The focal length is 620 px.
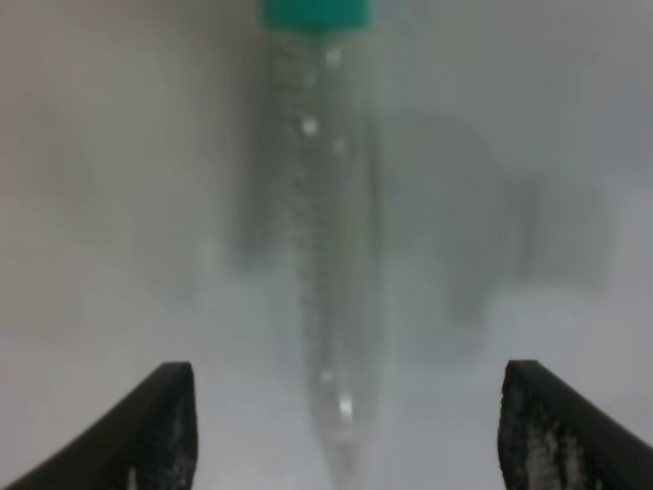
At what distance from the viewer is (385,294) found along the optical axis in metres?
0.150

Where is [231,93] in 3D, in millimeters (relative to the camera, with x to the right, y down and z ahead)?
(-21, -33, 137)

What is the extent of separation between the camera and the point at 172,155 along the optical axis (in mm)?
141

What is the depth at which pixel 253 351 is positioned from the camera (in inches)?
6.10

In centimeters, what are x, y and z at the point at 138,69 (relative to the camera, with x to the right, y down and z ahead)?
(-4.1, -3.8, 13.6)

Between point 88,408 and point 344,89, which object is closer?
point 344,89

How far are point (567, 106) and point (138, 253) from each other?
103 millimetres

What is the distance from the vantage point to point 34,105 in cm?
13.9

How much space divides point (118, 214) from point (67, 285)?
0.89 inches

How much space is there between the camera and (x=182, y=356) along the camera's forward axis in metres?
0.156

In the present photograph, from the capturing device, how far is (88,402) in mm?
160

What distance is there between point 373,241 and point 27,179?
0.081 metres

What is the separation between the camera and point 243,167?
142mm

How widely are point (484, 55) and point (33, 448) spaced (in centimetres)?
14.8

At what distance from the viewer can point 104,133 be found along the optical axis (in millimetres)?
140

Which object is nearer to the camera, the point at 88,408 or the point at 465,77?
the point at 465,77

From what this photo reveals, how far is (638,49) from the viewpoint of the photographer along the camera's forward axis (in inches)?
5.20

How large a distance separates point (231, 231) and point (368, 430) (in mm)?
62

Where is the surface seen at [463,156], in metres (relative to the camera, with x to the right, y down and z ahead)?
(0.030, -0.020, 0.139)

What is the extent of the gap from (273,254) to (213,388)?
3.9cm

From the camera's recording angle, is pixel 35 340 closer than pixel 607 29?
No
